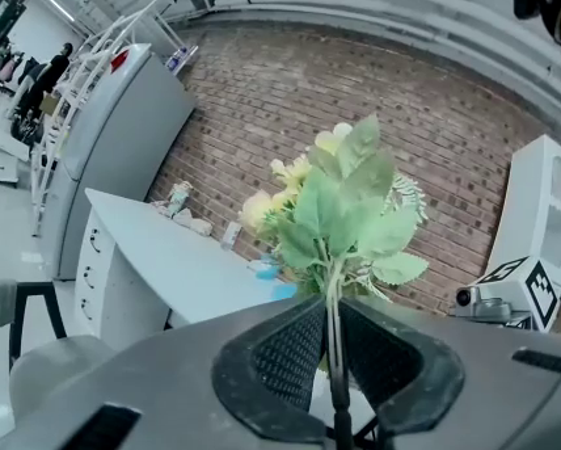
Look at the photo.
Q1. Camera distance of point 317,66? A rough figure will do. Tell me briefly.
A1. The range from the camera to point 317,66 is 1.05 m.

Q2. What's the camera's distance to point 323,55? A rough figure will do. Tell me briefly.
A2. The distance from the camera to point 323,55 is 1.04 m.

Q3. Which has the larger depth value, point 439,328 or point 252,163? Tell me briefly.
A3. Of point 439,328 and point 252,163, the camera is farther from point 252,163.

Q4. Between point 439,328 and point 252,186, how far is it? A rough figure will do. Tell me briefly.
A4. Measured point to point, point 252,186 and point 439,328 are 1.11 m apart.

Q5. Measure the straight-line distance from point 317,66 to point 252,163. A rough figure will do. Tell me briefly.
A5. The actual distance between point 317,66 and point 252,163 is close to 0.80 m.

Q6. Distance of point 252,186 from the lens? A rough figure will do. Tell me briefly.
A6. Looking through the camera, point 252,186 is about 1.12 m away.

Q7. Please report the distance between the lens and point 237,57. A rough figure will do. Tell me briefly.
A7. Along the camera's viewing axis, point 237,57 is 1.28 m out.

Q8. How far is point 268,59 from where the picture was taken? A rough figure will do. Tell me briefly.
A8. The distance from the camera to point 268,59 is 1.18 m.

